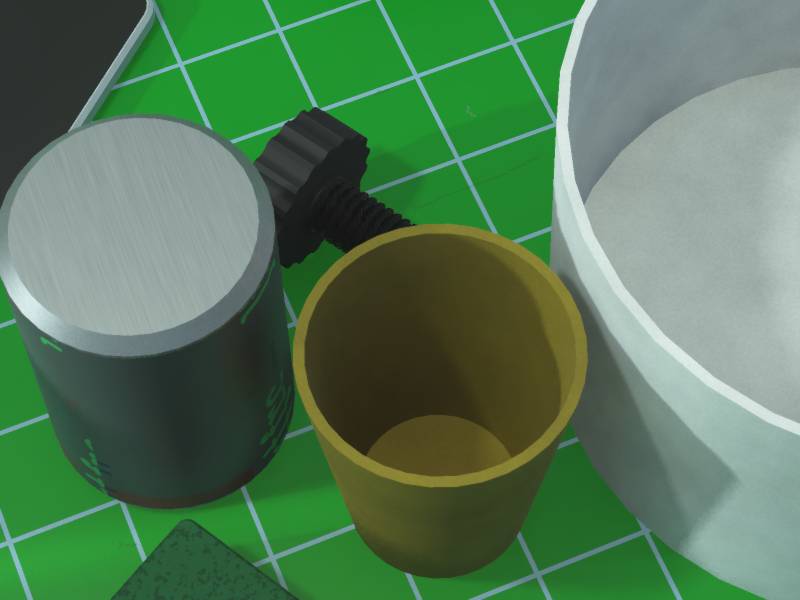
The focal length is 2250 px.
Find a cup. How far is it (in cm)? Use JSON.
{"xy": [439, 389], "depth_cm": 66.9}
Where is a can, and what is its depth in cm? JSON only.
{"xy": [151, 307], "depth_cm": 57.9}
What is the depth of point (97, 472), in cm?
65.5
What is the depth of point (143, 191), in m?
0.595
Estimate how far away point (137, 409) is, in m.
0.605
